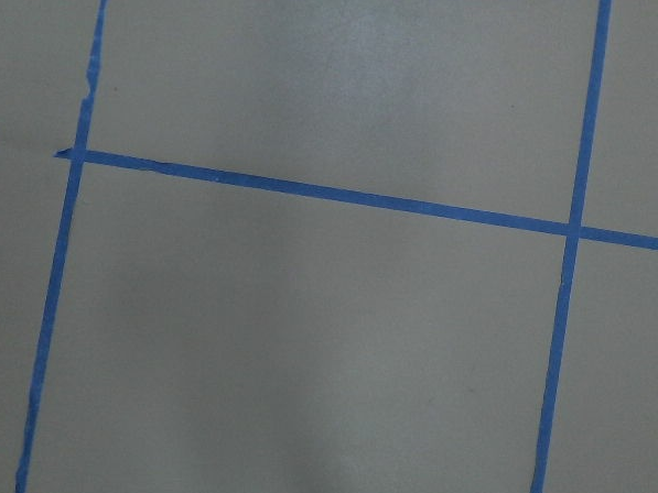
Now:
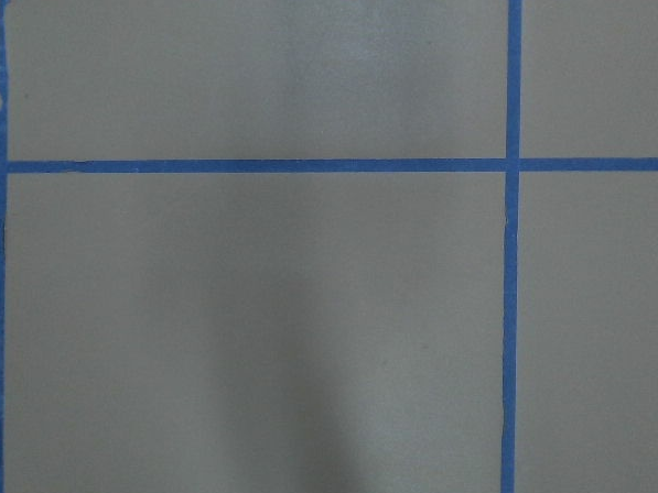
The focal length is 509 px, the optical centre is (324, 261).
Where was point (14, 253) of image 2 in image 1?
[78, 242]
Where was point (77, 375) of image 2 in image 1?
[123, 373]
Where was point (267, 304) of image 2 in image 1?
[324, 328]
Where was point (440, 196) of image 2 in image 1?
[503, 250]
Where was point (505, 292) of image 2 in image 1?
[551, 349]
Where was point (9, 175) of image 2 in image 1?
[85, 164]
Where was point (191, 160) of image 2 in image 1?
[271, 178]
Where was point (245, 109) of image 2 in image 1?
[331, 138]
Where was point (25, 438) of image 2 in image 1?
[58, 430]
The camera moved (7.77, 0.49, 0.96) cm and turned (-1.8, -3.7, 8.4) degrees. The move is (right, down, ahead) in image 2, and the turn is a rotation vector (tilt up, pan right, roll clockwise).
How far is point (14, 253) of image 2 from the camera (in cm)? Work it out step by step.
Same point in image 1: (78, 242)
Lens distortion: small
With the camera's turn undone = (78, 242) rotated by (1.8, 3.7, -8.4) degrees = (116, 260)
Disparity in x = 116 − 14 = 102 px
Pixels from centre = 116 − 324 = -208 px
Depth = (focal length × move right − pixels from centre × move ahead) / disparity = (509 × 7.77 − (-208) × 0.96) / 102 = (3954.93 − (-199.68)) / 102 = 4154.61 / 102 = 40.7 cm
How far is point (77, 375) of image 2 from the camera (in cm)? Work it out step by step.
Same point in image 1: (123, 373)
Lens distortion: small
With the camera's turn undone = (123, 373) rotated by (1.8, 3.7, -8.4) degrees = (178, 379)
Disparity in x = 178 − 77 = 101 px
Pixels from centre = 178 − 324 = -146 px
Depth = (focal length × move right − pixels from centre × move ahead) / disparity = (509 × 7.77 − (-146) × 0.96) / 101 = (3954.93 − (-140.16)) / 101 = 4095.09 / 101 = 40.5 cm
